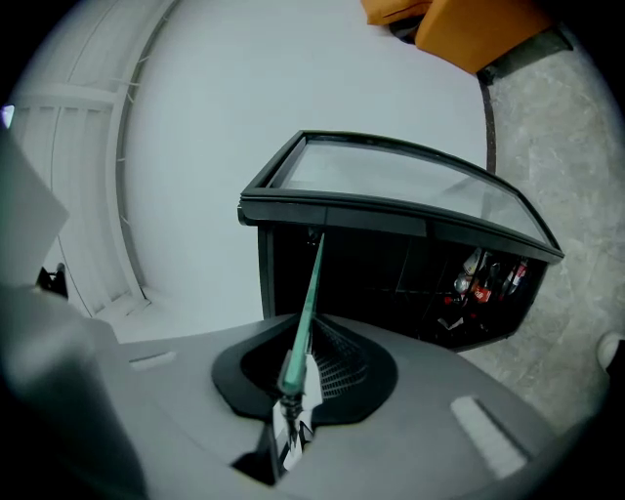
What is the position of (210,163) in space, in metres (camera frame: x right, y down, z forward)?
(-0.504, -0.412, 0.584)

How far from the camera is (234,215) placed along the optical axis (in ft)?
2.151

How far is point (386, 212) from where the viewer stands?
0.185 metres

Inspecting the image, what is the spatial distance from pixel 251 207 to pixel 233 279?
2.393ft

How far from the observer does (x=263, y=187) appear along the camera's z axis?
0.212 meters

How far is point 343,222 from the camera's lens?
199mm

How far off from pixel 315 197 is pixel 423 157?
0.423m

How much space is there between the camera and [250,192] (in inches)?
7.60

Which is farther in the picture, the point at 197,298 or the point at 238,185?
the point at 197,298

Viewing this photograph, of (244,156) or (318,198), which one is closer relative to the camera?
(318,198)

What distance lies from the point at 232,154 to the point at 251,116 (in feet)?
0.620

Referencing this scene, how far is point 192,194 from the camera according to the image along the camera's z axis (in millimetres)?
651

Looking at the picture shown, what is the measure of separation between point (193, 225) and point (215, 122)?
561 mm

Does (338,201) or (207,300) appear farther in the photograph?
(207,300)

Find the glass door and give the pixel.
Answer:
(392, 186)

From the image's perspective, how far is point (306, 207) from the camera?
0.636 ft

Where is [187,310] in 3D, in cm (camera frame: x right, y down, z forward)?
(-108.6, 54.8, 99.9)

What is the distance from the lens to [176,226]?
0.737 metres
